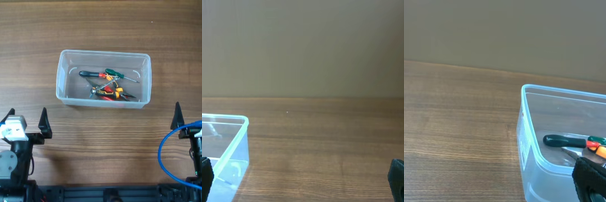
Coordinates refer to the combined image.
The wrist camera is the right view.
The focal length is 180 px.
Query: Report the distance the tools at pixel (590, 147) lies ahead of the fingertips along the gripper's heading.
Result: roughly 19.4 cm
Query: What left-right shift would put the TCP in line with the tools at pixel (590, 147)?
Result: right by 18.7 cm
